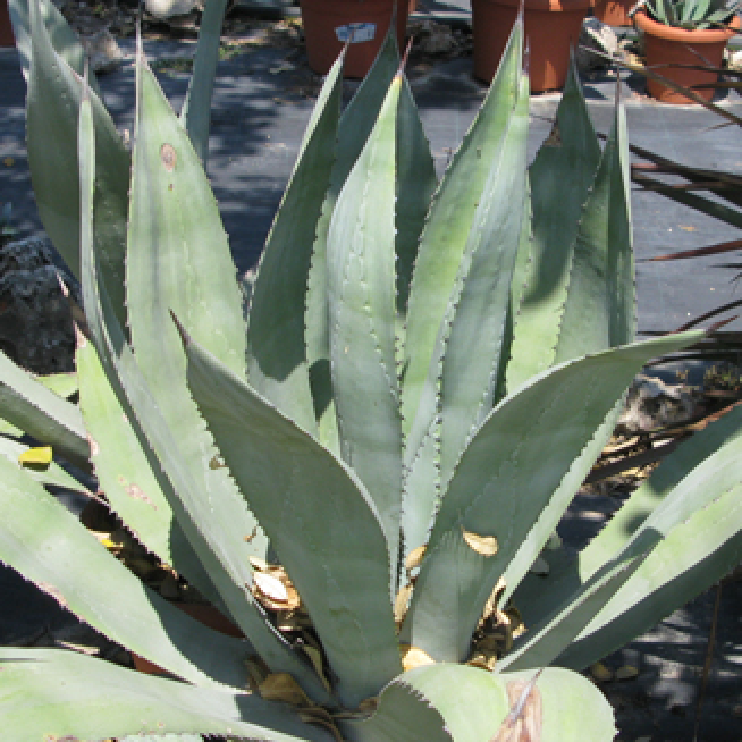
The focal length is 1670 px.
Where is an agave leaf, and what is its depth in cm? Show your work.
Pixel: (157, 393)
Endpoints: (89, 107), (275, 670)
Apparent size = √((275 − 89)² + (670 − 107)²) = 593 px
Actual size ≈ 49.3 cm
Distance from the camera = focal length × actual size ÷ apparent size = 1670 × 49.3 ÷ 593 = 138.8 cm
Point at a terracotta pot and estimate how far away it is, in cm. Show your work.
Pixel: (352, 17)
Endpoints: (302, 30), (416, 1)
Apparent size = √((416 − 302)² + (30 − 1)²) = 118 px
Actual size ≈ 22.3 cm
Distance from the camera = focal length × actual size ÷ apparent size = 1670 × 22.3 ÷ 118 = 315.6 cm
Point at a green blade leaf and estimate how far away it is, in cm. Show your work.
Pixel: (466, 291)
Endpoints: (411, 545), (520, 28)
Apparent size = √((520 − 411)² + (545 − 28)²) = 528 px
Actual size ≈ 44.2 cm
Distance from the camera = focal length × actual size ÷ apparent size = 1670 × 44.2 ÷ 528 = 139.8 cm
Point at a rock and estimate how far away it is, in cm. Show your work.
Pixel: (28, 307)
Endpoints: (3, 248), (53, 371)
Apparent size = √((53 − 3)² + (371 − 248)²) = 133 px
Actual size ≈ 17.2 cm
Distance from the camera = focal length × actual size ÷ apparent size = 1670 × 17.2 ÷ 133 = 216.0 cm
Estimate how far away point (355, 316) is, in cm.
132.1
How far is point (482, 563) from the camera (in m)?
1.308
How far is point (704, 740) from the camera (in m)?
1.816
